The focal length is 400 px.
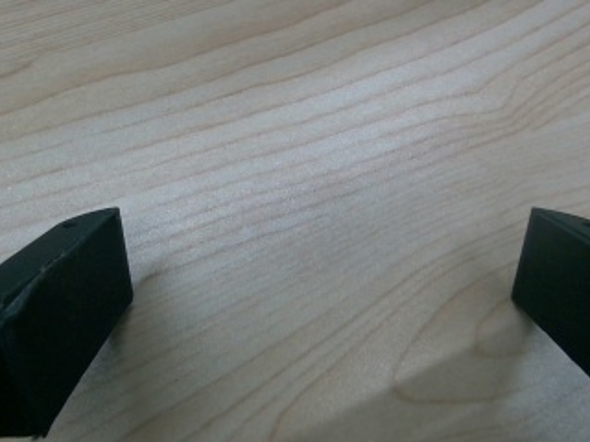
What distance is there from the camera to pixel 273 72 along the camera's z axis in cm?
11.3

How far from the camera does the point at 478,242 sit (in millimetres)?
94

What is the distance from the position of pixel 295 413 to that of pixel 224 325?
0.023 meters

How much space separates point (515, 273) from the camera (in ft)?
0.298

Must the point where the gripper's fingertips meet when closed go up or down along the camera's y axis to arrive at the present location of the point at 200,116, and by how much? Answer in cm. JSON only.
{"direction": "up", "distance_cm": 3.5}

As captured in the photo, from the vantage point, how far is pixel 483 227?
0.312ft

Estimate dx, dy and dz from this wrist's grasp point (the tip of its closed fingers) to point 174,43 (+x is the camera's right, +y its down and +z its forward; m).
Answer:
(-0.044, -0.060, 0.004)

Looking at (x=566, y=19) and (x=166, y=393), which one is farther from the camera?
(x=566, y=19)

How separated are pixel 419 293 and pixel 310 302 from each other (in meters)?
0.024

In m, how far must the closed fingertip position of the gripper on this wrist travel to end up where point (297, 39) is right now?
0.062

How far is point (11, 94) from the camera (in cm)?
10.8

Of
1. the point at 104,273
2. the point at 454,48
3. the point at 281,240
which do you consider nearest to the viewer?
the point at 104,273

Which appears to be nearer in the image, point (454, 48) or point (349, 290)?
point (349, 290)

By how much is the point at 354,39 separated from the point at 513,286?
8.1 cm

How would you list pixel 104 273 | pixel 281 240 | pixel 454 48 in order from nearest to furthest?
pixel 104 273, pixel 281 240, pixel 454 48

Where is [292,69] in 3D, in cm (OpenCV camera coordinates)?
(-0.1, -4.3, 11.4)

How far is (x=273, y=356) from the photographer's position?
82 mm

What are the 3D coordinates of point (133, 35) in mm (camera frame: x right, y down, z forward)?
(-48, -55, 118)

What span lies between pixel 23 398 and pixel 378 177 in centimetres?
8.2

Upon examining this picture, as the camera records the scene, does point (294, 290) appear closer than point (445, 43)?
Yes

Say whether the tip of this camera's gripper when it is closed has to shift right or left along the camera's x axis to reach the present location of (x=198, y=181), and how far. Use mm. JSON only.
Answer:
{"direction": "left", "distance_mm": 32}

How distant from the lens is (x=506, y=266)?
0.092 m

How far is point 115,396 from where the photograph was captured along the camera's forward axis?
78 mm

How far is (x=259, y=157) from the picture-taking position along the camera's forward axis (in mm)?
102

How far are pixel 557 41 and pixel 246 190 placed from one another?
0.347 feet

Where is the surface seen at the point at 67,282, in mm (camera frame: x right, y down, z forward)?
(-34, 9, 59)
